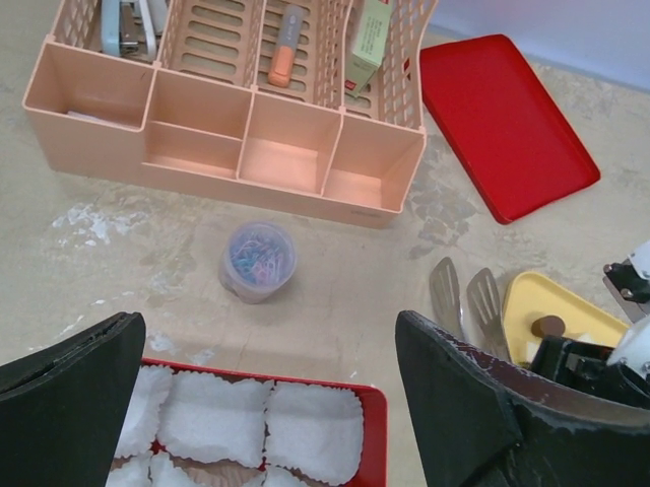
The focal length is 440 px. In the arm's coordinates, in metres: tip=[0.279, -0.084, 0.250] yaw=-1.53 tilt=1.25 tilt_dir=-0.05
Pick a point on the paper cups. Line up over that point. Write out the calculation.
Paper cups: at (214, 416)
Where the gripper would land: (203, 384)
Offset right in the picture ≈ 0.010 m
Offset up in the picture ≈ -0.023 m
Picture right, in the arm's axes = (cos(yaw), sin(yaw)) = (cos(-1.53), sin(-1.53)) = (0.041, -0.999)
Picture up, in the arm's axes = (-sin(yaw), cos(yaw)) = (0.999, 0.041)
Move = offset right * picture right + offset up * picture up = 0.010 * (0.041, -0.999) + (-0.023) * (0.999, 0.041) = (-0.023, -0.011) m
Goal = tip + move = (0.279, -0.084) + (-0.023, -0.011) = (0.256, -0.095) m
Distance to move = sqrt((-0.023)^2 + (-0.011)^2) = 0.025 m
Lined up to begin with (within 0.02 m)? 0.025 >= 0.02, so no
